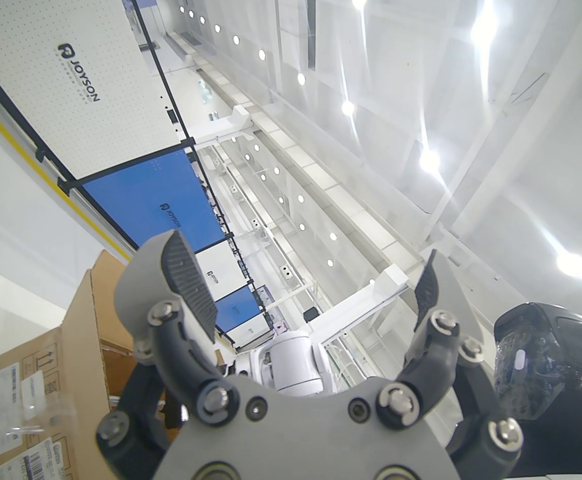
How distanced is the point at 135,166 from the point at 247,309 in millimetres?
3401

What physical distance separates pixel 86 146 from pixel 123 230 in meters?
0.91

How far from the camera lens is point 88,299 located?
0.27 m

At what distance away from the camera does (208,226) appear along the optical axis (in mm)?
3051

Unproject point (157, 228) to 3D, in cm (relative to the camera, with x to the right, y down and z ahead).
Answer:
(-147.1, -12.4, 272.9)

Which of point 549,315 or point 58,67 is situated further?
point 58,67

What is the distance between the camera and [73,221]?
1998 mm

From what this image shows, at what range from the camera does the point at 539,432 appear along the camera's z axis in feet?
0.94

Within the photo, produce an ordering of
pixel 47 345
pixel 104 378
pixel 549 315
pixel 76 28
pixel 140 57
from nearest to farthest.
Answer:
pixel 104 378 < pixel 47 345 < pixel 549 315 < pixel 76 28 < pixel 140 57

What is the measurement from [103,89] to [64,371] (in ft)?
7.16

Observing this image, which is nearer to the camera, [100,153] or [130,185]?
[100,153]

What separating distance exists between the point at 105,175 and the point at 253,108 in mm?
7256

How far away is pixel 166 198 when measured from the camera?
2542mm

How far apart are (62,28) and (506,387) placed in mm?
2582

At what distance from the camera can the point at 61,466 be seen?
23.4cm

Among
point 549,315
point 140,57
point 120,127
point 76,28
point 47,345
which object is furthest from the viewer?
point 120,127

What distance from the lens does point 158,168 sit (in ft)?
7.53

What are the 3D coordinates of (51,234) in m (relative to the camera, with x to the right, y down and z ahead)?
(-1.635, -0.034, 1.667)

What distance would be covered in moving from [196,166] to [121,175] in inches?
25.28

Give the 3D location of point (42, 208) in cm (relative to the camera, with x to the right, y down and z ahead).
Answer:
(-172.6, -21.8, 168.4)

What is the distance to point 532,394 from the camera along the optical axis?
1.044 feet

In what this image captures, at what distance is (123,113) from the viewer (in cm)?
187.8

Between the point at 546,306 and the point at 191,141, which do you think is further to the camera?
the point at 191,141
